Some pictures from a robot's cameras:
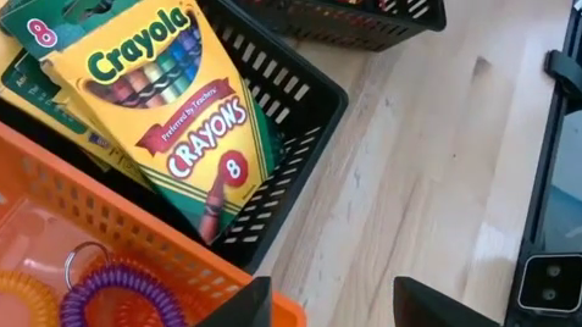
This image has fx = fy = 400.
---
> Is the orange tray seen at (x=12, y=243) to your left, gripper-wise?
yes
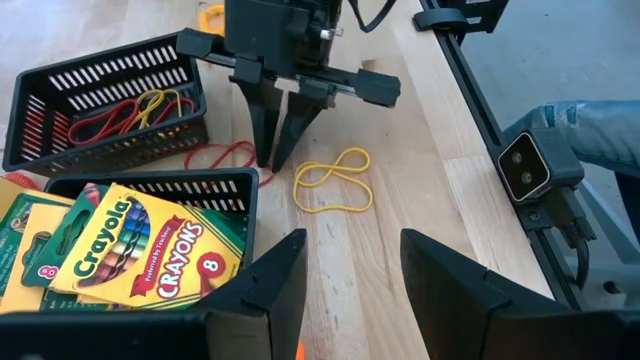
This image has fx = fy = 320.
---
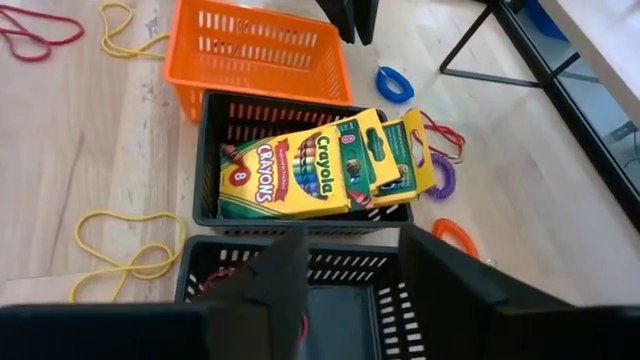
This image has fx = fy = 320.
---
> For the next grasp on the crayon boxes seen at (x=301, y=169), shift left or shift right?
left
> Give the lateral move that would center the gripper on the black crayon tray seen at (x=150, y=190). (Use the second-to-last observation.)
left 13.8 cm
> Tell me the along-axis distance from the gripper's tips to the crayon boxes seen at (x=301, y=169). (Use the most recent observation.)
about 13.7 cm
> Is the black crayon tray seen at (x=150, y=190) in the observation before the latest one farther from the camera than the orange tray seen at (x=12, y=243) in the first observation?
yes
